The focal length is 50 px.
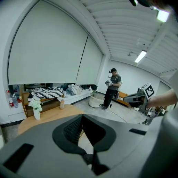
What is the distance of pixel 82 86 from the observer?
8.573ft

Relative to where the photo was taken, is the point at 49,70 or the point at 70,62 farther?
the point at 70,62

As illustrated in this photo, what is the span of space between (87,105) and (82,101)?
302mm

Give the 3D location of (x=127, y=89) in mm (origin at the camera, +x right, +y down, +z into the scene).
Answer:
(2815, 13, 3521)

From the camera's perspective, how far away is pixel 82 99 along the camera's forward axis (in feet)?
7.342

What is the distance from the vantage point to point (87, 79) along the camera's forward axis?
2.450 m

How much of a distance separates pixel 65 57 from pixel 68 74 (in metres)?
0.461

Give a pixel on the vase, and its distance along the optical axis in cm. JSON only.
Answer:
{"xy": [36, 109], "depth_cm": 41.3}

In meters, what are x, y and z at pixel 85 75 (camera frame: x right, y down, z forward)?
(-0.148, -0.576, 2.159)

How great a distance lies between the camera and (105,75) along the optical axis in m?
3.963

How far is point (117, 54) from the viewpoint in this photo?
293.7 cm

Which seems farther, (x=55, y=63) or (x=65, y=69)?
(x=65, y=69)

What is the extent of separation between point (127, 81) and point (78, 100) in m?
3.642

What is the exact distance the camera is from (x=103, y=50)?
8.087ft

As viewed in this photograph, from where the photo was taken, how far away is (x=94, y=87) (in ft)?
9.959

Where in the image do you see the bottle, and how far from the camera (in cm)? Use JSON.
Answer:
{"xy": [62, 104], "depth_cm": 79.3}

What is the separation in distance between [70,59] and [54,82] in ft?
2.450

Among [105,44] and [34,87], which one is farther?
[105,44]

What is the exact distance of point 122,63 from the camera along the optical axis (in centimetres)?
342.6
